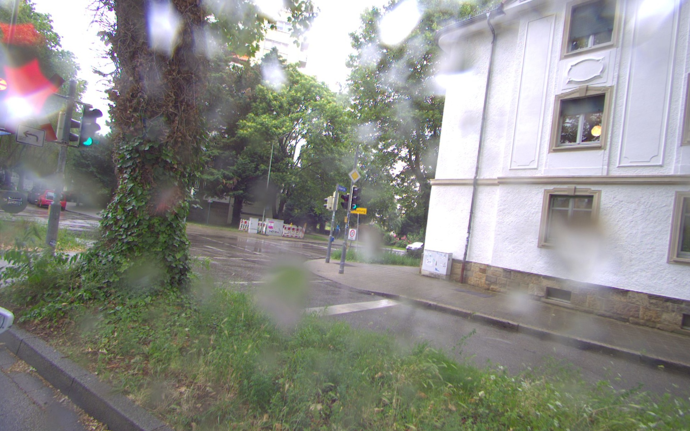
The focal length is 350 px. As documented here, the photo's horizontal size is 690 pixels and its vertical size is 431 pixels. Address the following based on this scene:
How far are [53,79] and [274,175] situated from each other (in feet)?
92.3

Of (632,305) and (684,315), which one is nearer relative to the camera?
(684,315)

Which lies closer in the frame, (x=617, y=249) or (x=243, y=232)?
(x=617, y=249)

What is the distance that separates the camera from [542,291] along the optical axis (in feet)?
36.7

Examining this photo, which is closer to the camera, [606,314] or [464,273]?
[606,314]

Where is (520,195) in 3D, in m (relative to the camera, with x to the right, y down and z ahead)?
(5.91, -0.98, 12.03)

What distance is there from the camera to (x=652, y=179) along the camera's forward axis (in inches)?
373

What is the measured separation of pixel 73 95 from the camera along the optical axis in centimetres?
669

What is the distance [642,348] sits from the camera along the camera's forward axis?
23.0ft

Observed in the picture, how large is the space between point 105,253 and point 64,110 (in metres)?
4.17

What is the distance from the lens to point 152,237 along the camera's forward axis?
4.20m

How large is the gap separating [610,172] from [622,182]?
435 millimetres

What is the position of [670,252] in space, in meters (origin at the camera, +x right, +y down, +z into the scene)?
(8.34, 0.68, 9.12)

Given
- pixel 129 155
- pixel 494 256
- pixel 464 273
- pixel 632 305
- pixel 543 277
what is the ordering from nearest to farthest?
1. pixel 632 305
2. pixel 543 277
3. pixel 494 256
4. pixel 464 273
5. pixel 129 155

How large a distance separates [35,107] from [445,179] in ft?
41.7

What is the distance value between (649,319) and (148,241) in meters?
11.6

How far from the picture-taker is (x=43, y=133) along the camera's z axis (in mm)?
6570

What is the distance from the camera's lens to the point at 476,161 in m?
13.7

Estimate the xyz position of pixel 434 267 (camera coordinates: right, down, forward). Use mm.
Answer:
(3484, 1628, 14054)

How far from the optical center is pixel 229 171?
32.6 metres

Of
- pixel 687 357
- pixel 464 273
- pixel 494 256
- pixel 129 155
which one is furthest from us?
pixel 129 155

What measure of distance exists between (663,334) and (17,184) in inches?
3579

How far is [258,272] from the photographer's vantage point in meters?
10.8
